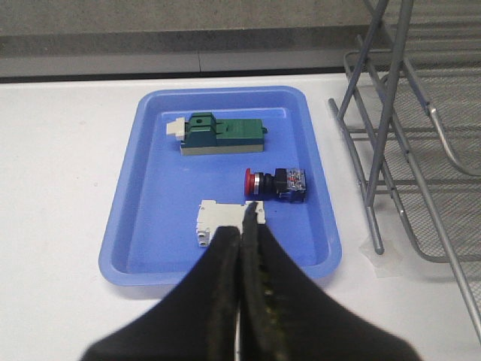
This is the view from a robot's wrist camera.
- Sideways move to line up with the red-headed push-button seen at x=276, y=183, please.
- Right by 4.8 cm.
- how far is the hand from the blue plastic tray seen at x=142, y=181 at the finger tips
- 39.7 cm.
- Given the gripper's current pointing direction, how far ahead of the fingertips is the red-headed push-button seen at x=276, y=183?
- 32.0 cm.
